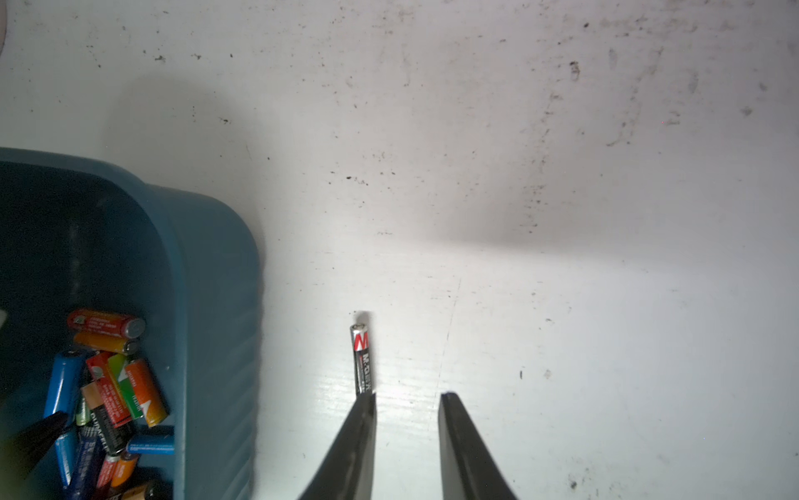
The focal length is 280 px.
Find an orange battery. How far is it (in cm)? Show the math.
Location: (145, 391)
Opposite edges: (133, 361), (158, 423)
Apparent size = sqrt((158 - 133)^2 + (423 - 361)^2) = 67 px
Actual size: about 4.2 cm
Distance from the camera = focal length * actual size / apparent size = 280 * 4.2 / 67 = 17.6 cm
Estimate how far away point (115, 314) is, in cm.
19.1
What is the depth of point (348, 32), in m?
0.156
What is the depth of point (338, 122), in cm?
16.1
